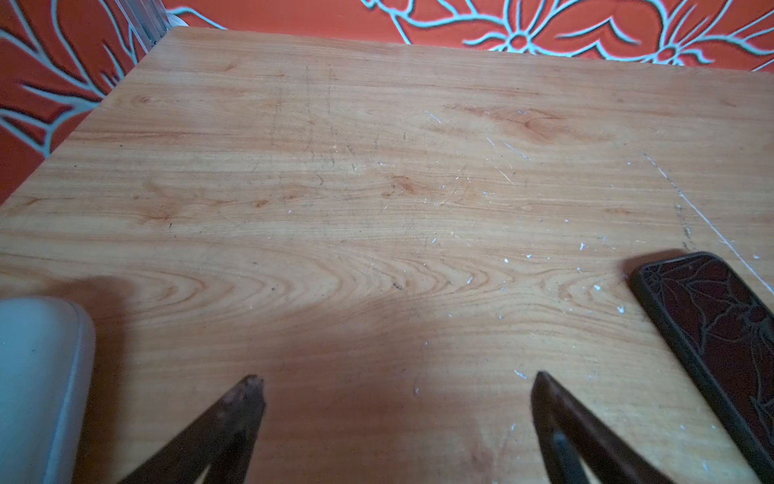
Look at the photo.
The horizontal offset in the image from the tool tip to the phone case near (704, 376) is 0.180 m to the right.
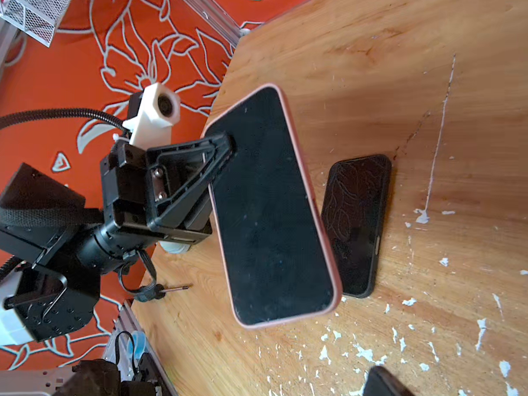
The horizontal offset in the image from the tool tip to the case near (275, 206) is 0.028 m to the right.
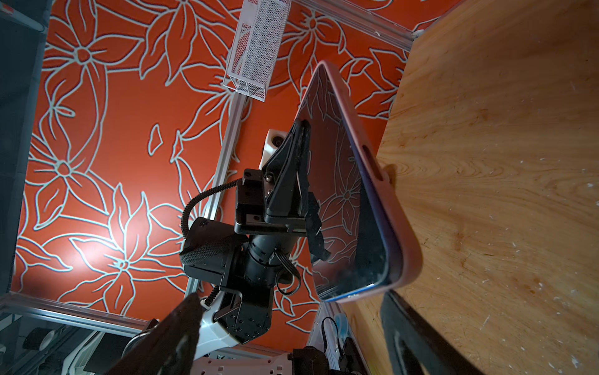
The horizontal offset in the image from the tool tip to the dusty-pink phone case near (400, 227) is 0.044 m to the right.
